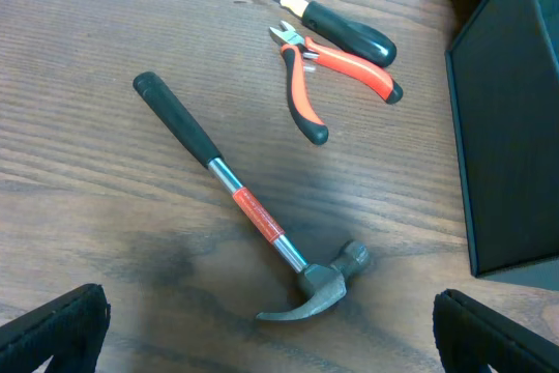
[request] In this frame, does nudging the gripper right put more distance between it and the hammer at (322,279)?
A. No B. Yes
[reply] A
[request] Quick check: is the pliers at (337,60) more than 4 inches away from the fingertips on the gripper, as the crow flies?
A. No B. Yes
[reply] B
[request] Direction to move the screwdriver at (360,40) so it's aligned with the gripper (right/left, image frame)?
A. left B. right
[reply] A
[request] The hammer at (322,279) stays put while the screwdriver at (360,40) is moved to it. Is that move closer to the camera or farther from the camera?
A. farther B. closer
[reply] B
